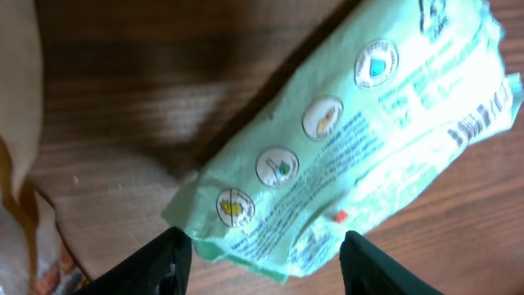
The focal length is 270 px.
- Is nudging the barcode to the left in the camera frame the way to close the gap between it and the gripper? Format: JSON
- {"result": "yes"}
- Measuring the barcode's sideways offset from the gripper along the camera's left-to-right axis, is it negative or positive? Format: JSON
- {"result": "positive"}
